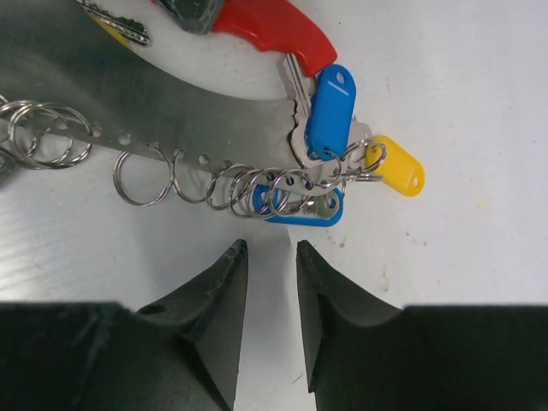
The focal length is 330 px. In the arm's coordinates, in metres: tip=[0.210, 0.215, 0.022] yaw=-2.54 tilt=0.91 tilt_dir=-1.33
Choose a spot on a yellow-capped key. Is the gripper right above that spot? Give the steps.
Yellow-capped key: at (400, 170)
Spot straight below the gripper: (264, 244)
Gap right in the picture ≈ 0.077 m
Gap up in the picture ≈ 0.037 m
Picture right, in the arm's axes = (cos(yaw), sin(yaw)) = (cos(-2.54), sin(-2.54)) = (-0.824, -0.566)
Picture up, in the arm's axes = (-sin(yaw), cos(yaw)) = (0.566, -0.824)
Move = gap right × picture right + gap up × picture up = 0.077 × (-0.824, -0.566) + 0.037 × (0.566, -0.824) = (-0.043, -0.074) m
New position = tip + move = (0.210, 0.215) + (-0.043, -0.074) = (0.167, 0.141) m
Distance to move = √((-0.043)² + (-0.074)²) = 0.086 m
Lined up (within 0.02 m)? 0.086 ≥ 0.02, so no
